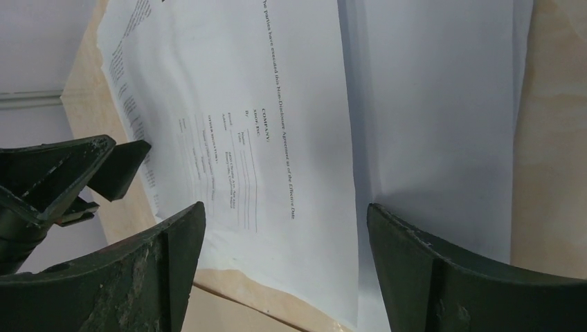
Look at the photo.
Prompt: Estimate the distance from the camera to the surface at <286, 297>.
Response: The distance between the lens and the surface at <286, 297> is 22.8 cm.

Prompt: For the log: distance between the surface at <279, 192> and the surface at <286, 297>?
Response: The direct distance between the surface at <279, 192> and the surface at <286, 297> works out to 8.8 cm.

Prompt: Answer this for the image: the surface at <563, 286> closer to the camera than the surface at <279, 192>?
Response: Yes

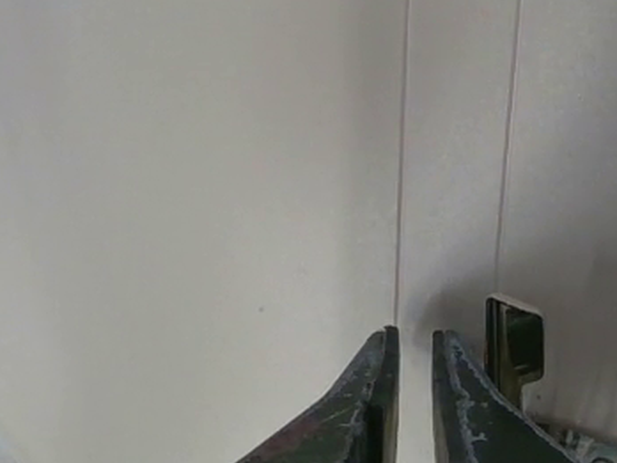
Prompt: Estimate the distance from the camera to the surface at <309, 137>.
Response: The distance between the lens and the surface at <309, 137> is 15.5 cm.

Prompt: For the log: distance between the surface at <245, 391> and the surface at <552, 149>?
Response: The direct distance between the surface at <245, 391> and the surface at <552, 149> works out to 10.2 cm.

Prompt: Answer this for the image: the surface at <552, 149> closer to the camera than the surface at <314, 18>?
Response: Yes

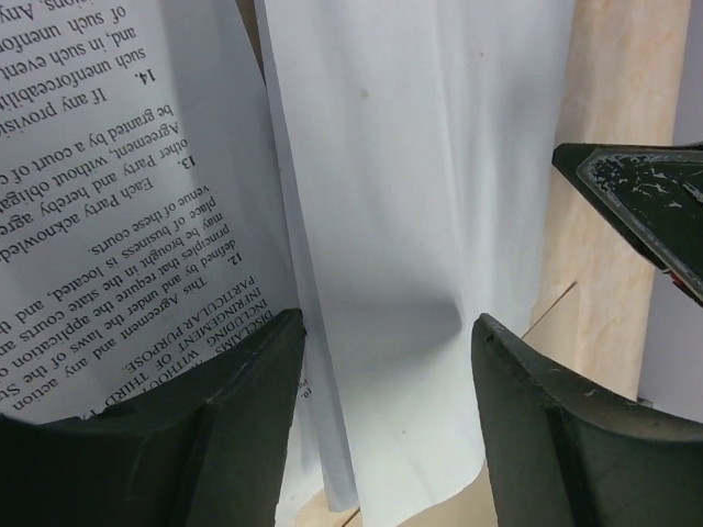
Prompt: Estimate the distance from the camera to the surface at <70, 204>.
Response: The distance between the lens and the surface at <70, 204> is 10.8 cm.

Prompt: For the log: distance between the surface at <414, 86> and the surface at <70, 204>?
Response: The direct distance between the surface at <414, 86> and the surface at <70, 204> works out to 11.4 cm.

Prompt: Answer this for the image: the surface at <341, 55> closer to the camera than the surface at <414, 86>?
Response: Yes

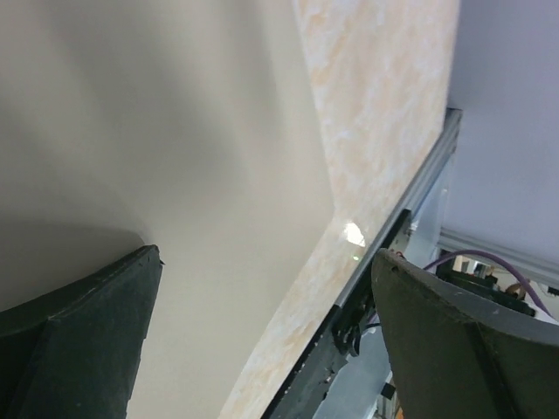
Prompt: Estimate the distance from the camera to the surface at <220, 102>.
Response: The distance between the lens and the surface at <220, 102> is 16.9 cm.

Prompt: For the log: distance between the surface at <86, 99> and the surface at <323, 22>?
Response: The direct distance between the surface at <86, 99> and the surface at <323, 22> works out to 15.1 cm.

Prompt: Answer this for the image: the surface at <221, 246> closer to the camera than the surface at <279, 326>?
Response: Yes

